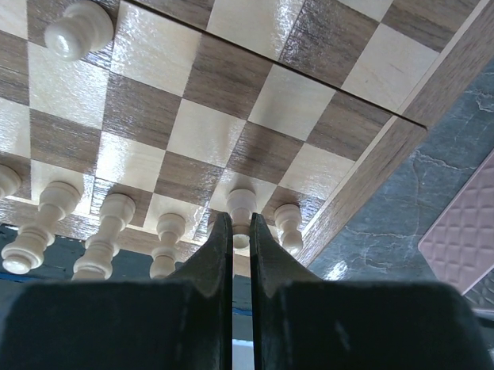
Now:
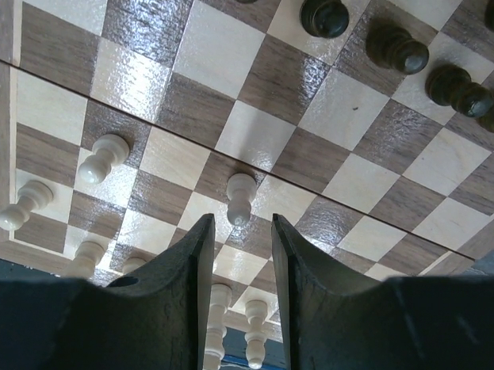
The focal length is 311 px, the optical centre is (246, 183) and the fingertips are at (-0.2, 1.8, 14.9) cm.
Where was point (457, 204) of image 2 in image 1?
[396, 34]
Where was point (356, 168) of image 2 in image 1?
out of view
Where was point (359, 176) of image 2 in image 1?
out of view
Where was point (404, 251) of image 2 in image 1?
[336, 121]
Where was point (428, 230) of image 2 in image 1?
[363, 83]
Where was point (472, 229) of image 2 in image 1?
[419, 77]
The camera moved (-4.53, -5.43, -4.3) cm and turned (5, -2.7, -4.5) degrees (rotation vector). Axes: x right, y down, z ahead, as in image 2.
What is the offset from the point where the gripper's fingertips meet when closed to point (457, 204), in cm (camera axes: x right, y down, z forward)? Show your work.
Same point in image 1: (396, 34)
Lens distortion: small
Corrected for the turn = (396, 34) rotated by (-5, 2.7, 4.5) degrees = (419, 75)
Disparity in y = 75 - 204 = -129 px
Pixels from centre = 75 - 183 = -108 px
Depth = (focal length * move down - pixels from centre * move ahead) / disparity = (311 * (-5.43) - (-108) * (-4.3)) / (-129) = (-1688.73 - 464.4) / (-129) = -2153.13 / (-129) = 16.7 cm
Right of the camera ≈ 11.5 cm
Down from the camera ≈ 1.1 cm
From the fingertips = (right, down, depth) - fingertips = (11.5, 1.1, 16.7) - (-0.2, 1.8, 14.9) = (11.7, -0.7, 1.8) cm
Between the fingers? no
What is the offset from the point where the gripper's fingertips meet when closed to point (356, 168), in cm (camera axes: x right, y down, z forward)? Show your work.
Same point in image 1: out of view, so can't triangulate
Depth by eye ≈ 15.6 cm
Right of the camera = (x - centre x) * depth / focal length = (356 - 246) * 15.6 / 311 = 5.5 cm
Down from the camera = (y - centre y) * depth / focal length = (168 - 183) * 15.6 / 311 = -0.8 cm
From the fingertips = (right, down, depth) - fingertips = (5.5, -0.8, 15.6) - (-0.2, 1.8, 14.9) = (5.7, -2.6, 0.7) cm
Between the fingers? no
